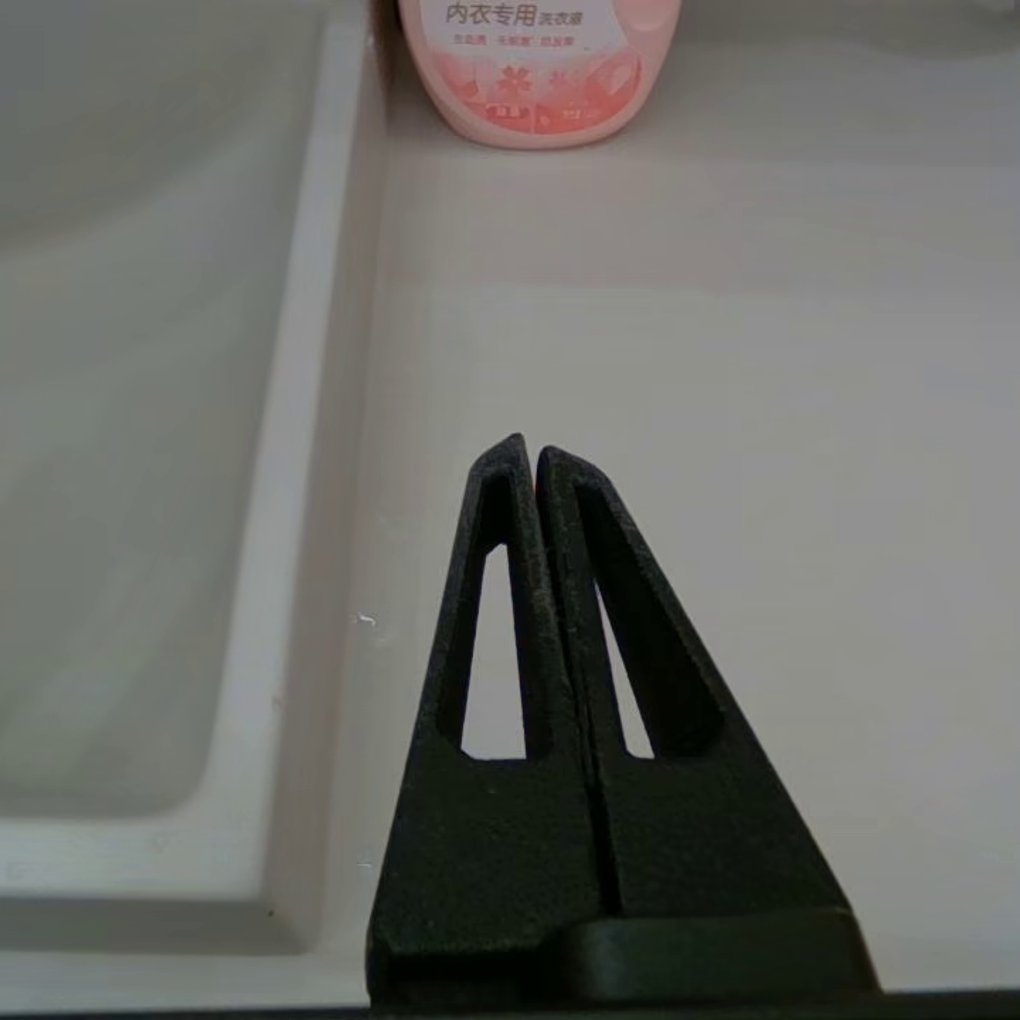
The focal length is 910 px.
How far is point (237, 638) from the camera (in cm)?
22.0
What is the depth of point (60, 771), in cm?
29.2
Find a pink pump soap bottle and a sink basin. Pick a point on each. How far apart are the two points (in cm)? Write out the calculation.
Pink pump soap bottle: at (536, 68), depth ≈ 35.1 cm
Sink basin: at (7, 203), depth ≈ 40.7 cm
Offset in the image plane ≈ 23.6 cm
Depth offset = 40.7 − 35.1 = 5.6 cm
Distance = √(offset in the image plane² + depth offset²) = √(23.6² + 5.6²) = 24.3 cm
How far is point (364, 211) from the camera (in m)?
0.328
